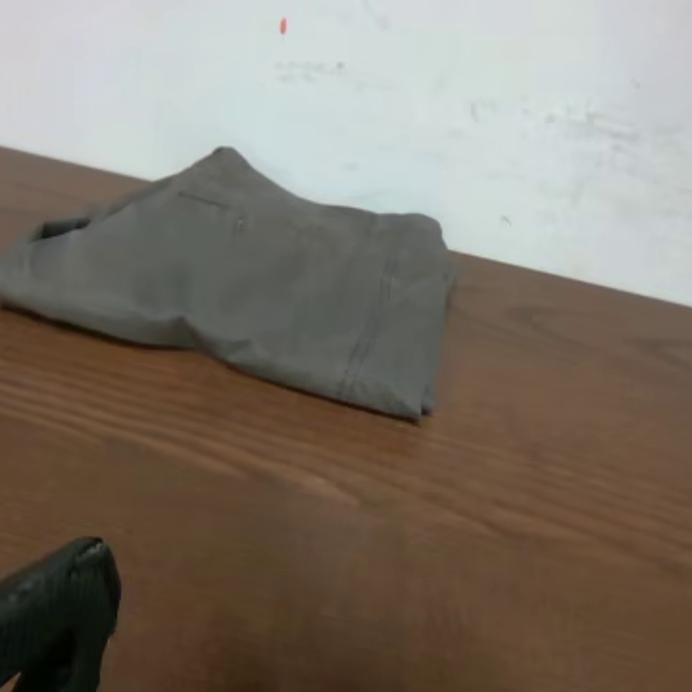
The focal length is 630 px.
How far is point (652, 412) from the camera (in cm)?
44.1
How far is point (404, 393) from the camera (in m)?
0.371
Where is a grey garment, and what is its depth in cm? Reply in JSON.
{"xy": [262, 277], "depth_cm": 42.0}
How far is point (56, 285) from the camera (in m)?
0.386
